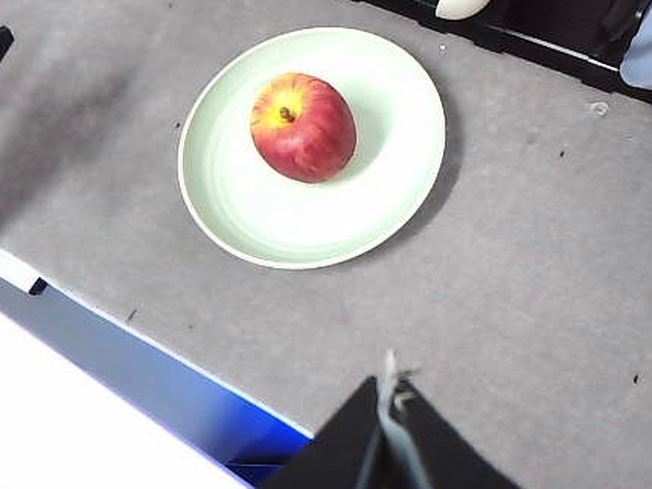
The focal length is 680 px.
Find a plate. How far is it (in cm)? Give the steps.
Position in the image: (377, 165)
Edges: (178, 149), (444, 149)
Apparent size = 444 - 178 = 266 px
Actual size ≈ 19.7 cm
Distance = focal length · actual size / apparent size = 680 · 19.7 / 266 = 50.4 cm
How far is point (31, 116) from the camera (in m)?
0.578
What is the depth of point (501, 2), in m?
0.491
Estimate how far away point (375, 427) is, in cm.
10.7
